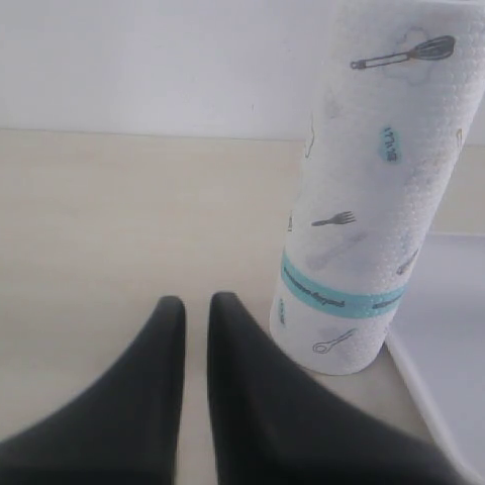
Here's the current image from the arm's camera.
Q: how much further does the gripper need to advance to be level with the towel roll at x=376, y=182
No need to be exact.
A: 0.15 meters.
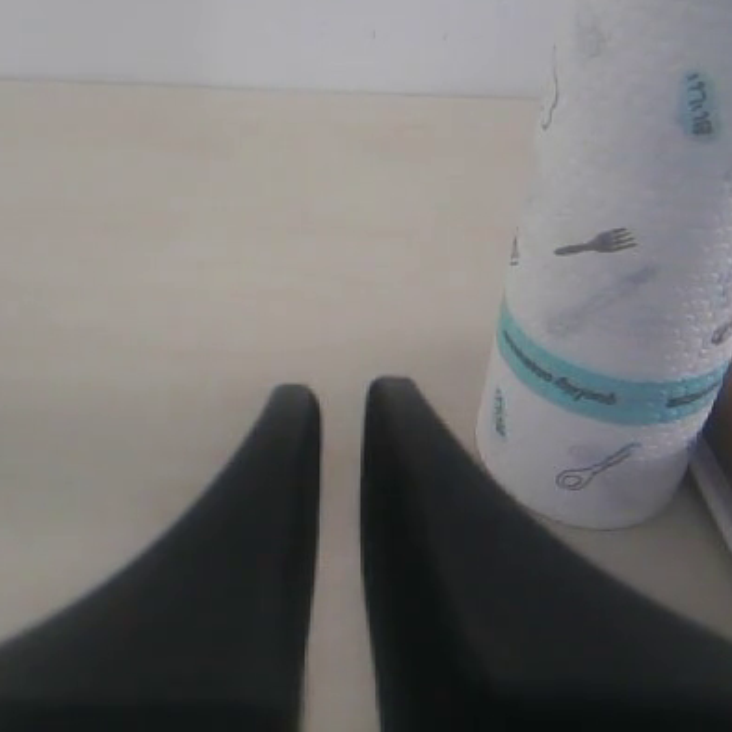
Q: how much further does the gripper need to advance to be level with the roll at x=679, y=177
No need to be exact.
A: 0.15 meters.
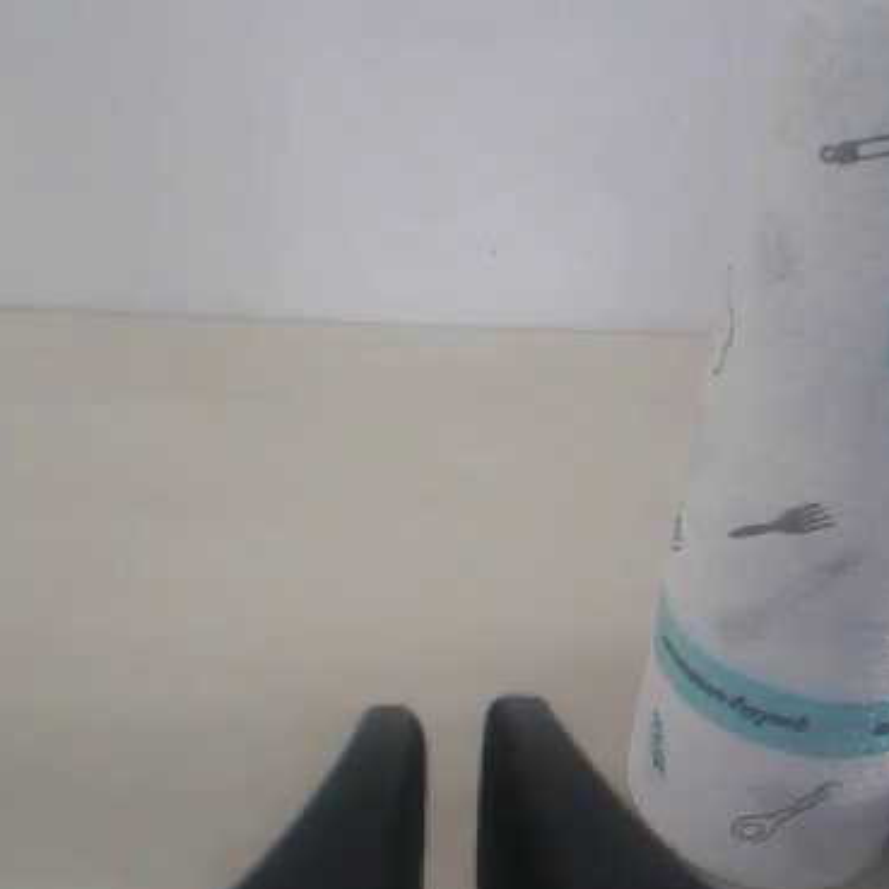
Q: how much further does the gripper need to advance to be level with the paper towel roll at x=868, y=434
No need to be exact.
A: 0.15 meters.
